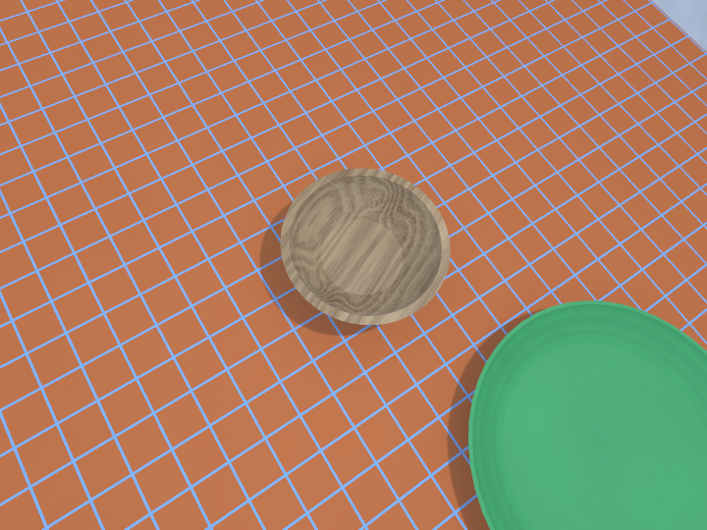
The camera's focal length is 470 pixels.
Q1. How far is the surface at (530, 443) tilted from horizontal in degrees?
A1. 0 degrees

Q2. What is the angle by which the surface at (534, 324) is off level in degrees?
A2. 35 degrees

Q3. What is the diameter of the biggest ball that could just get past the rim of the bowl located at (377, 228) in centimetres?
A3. 8.2 cm

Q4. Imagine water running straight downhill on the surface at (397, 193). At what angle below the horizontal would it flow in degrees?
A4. 55 degrees

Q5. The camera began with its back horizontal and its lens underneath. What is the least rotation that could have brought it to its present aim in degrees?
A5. 22 degrees

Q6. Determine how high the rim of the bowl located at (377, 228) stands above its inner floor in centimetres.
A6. 2.0 cm

